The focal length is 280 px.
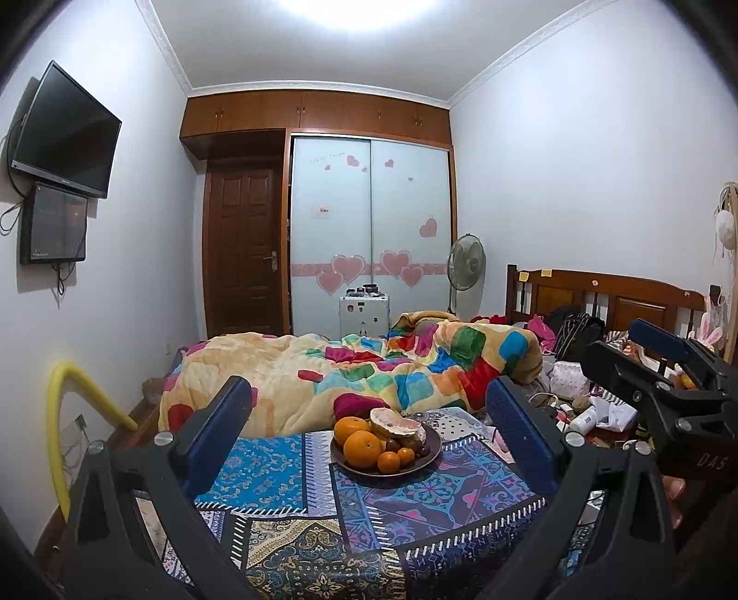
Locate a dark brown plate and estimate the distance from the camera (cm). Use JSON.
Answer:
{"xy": [427, 462], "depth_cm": 38.6}

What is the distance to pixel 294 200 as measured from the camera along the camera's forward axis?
219.1 centimetres

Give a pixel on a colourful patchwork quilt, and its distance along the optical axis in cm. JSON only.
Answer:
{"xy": [369, 369], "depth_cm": 94.0}

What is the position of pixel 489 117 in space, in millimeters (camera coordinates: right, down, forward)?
(967, -1459, 1812)

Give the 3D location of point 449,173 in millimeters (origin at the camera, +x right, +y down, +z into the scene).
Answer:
(759, -1181, 2453)

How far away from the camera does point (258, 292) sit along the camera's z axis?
8.988ft

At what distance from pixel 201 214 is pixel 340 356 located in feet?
7.780

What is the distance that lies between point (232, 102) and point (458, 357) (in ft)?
8.683

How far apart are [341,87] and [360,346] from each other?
2.280 metres

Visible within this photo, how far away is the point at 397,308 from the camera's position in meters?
2.457

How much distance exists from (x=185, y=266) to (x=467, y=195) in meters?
2.715

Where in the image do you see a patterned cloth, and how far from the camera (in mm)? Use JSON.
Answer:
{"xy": [392, 513], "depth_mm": 299}

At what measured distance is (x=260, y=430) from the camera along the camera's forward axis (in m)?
0.625

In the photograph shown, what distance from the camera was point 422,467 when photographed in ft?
1.221

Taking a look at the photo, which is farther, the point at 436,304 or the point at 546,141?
the point at 436,304

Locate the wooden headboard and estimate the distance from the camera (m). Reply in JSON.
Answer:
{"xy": [600, 296], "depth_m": 1.108}

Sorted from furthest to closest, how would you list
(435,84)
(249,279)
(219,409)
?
1. (249,279)
2. (435,84)
3. (219,409)

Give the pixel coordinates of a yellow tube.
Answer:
(53,415)

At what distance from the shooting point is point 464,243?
200.8cm

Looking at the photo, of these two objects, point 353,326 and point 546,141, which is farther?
point 353,326

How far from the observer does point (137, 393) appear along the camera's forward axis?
1.250m

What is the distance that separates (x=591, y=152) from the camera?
3.346 ft
